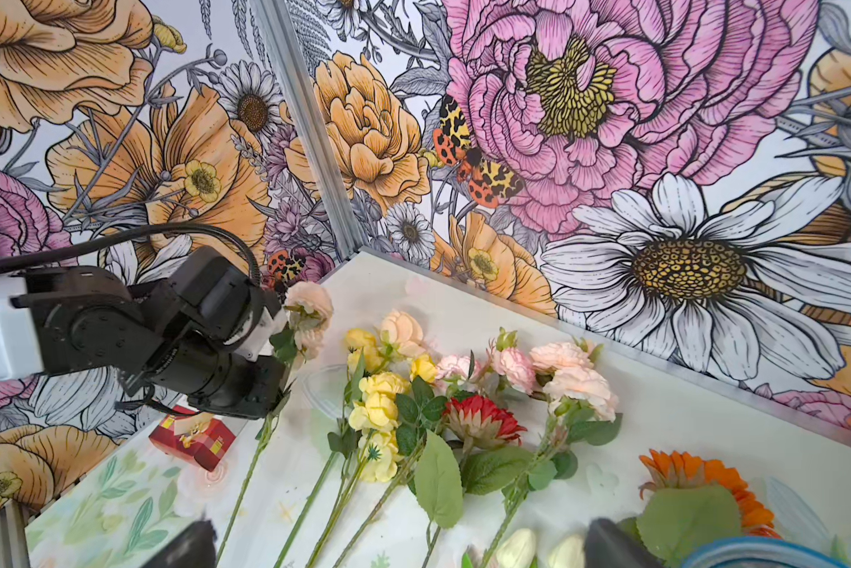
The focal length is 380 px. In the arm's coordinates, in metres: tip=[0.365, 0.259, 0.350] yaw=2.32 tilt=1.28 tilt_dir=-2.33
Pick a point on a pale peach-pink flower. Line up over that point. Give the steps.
Pale peach-pink flower: pixel (308, 313)
Spot straight below the gripper: below the image
Error right in the image ≈ -0.179 m
Error up in the image ≈ 0.344 m
Image right, in the arm's axes = (cos(yaw), sin(yaw)) = (cos(2.32), sin(2.32)) = (-0.681, 0.732)
Image up, in the arm's axes = (-sin(yaw), cos(yaw)) = (-0.732, -0.681)
Move = error right × image right + error up × image up = -0.179 × (-0.681, 0.732) + 0.344 × (-0.732, -0.681) = (-0.130, -0.365) m
New position = tip + move = (0.365, 0.259) + (-0.130, -0.365) = (0.235, -0.106) m
Distance to move = √((-0.130)² + (-0.365)²) = 0.387 m
Lined up already (within 0.02 m)? 0.387 ≥ 0.02, so no
